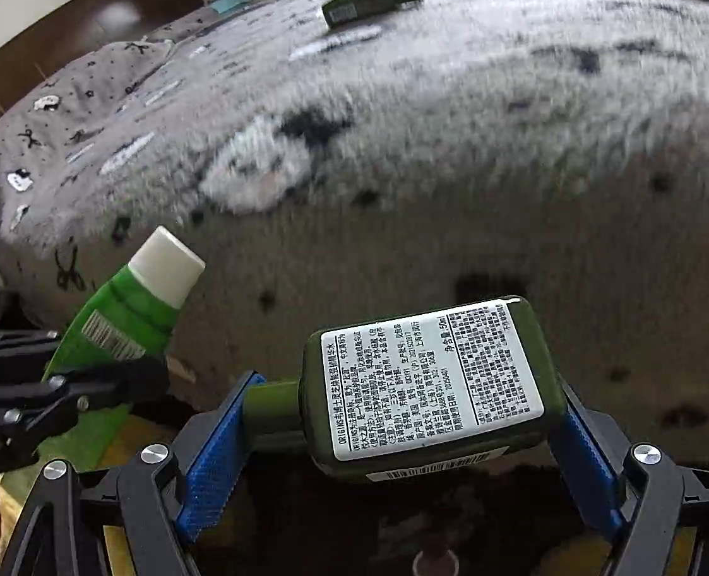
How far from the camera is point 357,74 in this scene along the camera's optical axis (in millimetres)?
209

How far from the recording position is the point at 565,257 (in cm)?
11.6

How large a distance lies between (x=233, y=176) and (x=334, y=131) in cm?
6.0

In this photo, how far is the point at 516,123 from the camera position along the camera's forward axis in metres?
0.13

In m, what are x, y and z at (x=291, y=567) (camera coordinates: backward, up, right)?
(-0.461, -0.411, -0.105)

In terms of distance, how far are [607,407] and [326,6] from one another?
16.99 inches

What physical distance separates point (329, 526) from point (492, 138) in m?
0.55

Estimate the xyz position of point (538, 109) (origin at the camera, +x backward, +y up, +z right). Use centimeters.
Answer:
(-12.8, 7.0, 7.1)

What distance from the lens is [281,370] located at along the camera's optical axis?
21.6cm

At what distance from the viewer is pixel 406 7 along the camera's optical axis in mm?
317

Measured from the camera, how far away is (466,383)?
0.287ft

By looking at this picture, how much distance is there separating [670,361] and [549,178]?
8.7 cm

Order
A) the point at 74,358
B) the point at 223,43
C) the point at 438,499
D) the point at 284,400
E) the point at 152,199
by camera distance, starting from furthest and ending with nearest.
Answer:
the point at 223,43, the point at 438,499, the point at 152,199, the point at 74,358, the point at 284,400

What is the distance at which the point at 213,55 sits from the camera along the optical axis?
607mm

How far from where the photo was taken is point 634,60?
12.4cm

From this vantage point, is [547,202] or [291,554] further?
[291,554]

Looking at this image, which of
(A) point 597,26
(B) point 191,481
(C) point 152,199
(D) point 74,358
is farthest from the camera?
(C) point 152,199

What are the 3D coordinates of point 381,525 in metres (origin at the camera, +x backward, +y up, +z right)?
(-0.465, -0.329, 0.028)

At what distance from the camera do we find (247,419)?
0.10 m

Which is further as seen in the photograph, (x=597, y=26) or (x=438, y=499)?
(x=438, y=499)

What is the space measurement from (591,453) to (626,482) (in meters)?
0.01

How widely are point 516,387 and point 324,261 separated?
3.85 inches

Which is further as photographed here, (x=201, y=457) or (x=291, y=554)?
(x=291, y=554)
